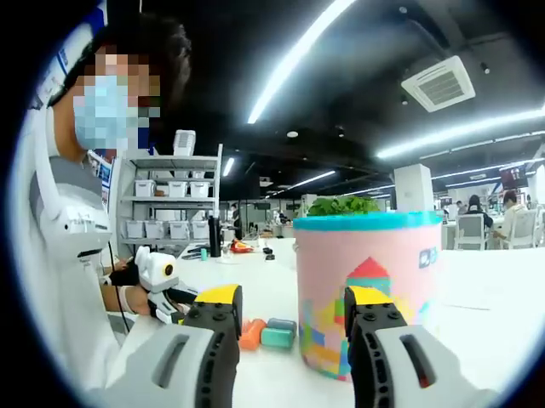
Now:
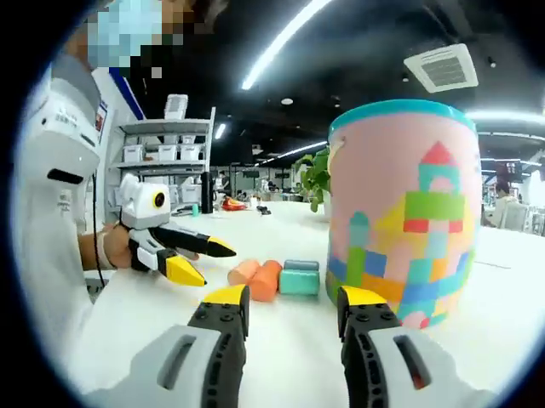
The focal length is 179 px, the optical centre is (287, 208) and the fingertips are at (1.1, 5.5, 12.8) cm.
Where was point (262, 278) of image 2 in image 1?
[249, 334]
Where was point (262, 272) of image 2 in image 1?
[250, 328]
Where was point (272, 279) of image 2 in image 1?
[255, 336]
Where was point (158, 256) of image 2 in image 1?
[172, 316]
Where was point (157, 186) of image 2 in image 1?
[166, 258]
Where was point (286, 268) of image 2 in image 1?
[268, 326]
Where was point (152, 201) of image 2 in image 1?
[162, 271]
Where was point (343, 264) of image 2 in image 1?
[303, 332]
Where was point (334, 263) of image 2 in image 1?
[300, 328]
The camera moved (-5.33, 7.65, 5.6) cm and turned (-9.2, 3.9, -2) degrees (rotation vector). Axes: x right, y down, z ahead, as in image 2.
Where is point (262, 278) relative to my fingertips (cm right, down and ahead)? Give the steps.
Match in image 1: (249, 334)
Lens distortion: too large to triangulate
Depth by eye: about 17.9 cm
Right of the camera: about -2.7 cm
Down from the camera: about 7.5 cm
From the fingertips = (right, down, depth) - fingertips = (-2.7, 7.5, 17.9) - (1.1, 5.5, 12.8) = (-3.8, 2.0, 5.1) cm
Between the fingers? no
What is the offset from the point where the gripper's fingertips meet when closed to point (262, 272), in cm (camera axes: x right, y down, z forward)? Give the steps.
Match in image 1: (250, 328)
Lens distortion: too large to triangulate
Depth by eye: about 19.5 cm
Right of the camera: about -2.9 cm
Down from the camera: about 7.4 cm
From the fingertips = (right, down, depth) - fingertips = (-2.9, 7.4, 19.5) - (1.1, 5.5, 12.8) = (-4.0, 1.9, 6.7) cm
Between the fingers? no
